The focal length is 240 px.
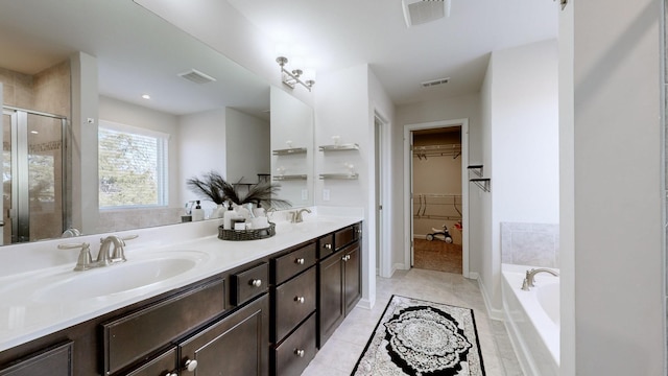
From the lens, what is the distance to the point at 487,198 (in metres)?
2.58

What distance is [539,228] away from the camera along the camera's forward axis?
2178mm

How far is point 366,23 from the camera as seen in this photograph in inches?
74.6

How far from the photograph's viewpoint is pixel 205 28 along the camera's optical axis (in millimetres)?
1556

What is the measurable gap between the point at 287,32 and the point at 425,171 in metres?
4.69

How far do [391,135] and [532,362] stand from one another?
2.75 m

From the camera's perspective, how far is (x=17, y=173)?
90 cm

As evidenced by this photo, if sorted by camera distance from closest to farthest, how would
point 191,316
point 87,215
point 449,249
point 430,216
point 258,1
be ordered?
point 191,316 → point 87,215 → point 258,1 → point 449,249 → point 430,216

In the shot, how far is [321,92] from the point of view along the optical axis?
2.67 m

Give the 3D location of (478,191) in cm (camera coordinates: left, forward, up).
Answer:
(-191, 322, -5)

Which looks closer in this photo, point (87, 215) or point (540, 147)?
point (87, 215)

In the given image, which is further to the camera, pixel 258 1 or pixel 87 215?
pixel 258 1

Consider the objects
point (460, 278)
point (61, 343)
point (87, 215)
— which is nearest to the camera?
point (61, 343)

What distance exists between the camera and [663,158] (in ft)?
2.03

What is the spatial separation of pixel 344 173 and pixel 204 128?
4.50ft

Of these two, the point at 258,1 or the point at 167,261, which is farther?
the point at 258,1

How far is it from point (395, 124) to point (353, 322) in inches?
109

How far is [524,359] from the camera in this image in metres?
1.55

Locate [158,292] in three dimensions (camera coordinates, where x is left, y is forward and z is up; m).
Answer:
(0.54, 0.75, -0.32)

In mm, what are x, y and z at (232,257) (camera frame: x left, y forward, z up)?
(450, 1080, -307)

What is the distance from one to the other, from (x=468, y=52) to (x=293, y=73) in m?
1.65

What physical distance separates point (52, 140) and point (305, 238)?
1.20 meters

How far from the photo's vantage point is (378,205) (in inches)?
130
